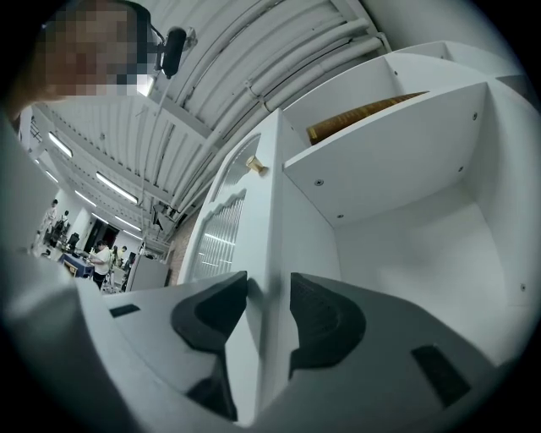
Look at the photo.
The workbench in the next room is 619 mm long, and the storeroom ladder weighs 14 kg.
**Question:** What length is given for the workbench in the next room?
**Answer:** 619 mm

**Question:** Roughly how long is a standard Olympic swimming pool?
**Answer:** 50 metres

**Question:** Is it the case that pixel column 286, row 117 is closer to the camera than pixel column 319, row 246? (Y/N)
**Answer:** N

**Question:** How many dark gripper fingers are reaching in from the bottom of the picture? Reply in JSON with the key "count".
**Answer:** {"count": 2}

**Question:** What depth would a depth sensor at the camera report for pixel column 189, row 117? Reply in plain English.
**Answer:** The range from the camera to pixel column 189, row 117 is 109.4 cm.

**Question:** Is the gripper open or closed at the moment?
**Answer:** Open

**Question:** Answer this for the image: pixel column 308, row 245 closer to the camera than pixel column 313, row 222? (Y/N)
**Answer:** Y

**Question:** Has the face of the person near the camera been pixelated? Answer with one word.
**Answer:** Yes

